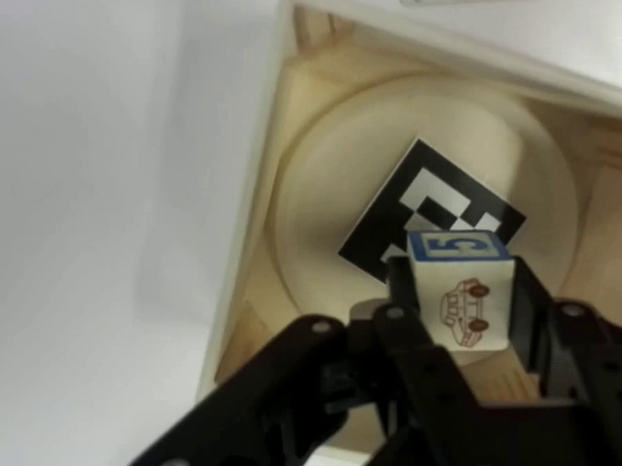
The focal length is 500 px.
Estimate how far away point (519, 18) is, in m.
0.181
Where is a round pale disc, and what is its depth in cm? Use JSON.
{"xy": [336, 156], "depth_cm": 18.3}
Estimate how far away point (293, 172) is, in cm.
18.4
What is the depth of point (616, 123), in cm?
17.0
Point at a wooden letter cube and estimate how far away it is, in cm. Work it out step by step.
Pixel: (463, 307)
Endpoints: (460, 230), (460, 351)
Apparent size = 351 - 230 = 121 px
Real size ~ 3.8 cm
Distance = focal length * real size / apparent size = 500 * 3.8 / 121 = 15.7 cm
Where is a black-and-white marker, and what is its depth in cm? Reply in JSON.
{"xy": [399, 207], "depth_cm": 18.8}
